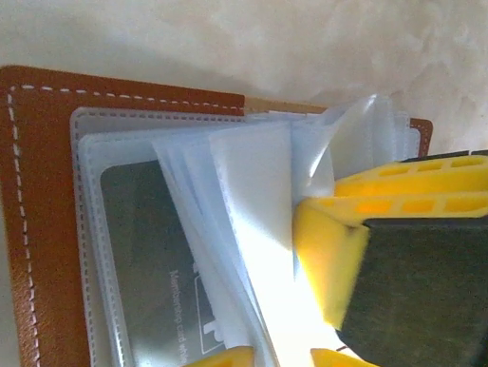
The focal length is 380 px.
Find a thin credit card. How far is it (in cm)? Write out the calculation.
Location: (172, 326)
Edges: (116, 277), (190, 252)
Size in the image = √((190 − 116)² + (277 − 252)²) = 78 px
Actual size ≈ 2.0 cm
Depth = focal length × actual size ÷ size in the image = 380 × 2.0 ÷ 78 = 9.7 cm
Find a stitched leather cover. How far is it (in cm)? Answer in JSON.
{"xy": [34, 102], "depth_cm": 7.6}
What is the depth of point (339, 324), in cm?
10.1
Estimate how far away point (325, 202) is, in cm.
11.3
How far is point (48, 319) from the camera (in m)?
0.089
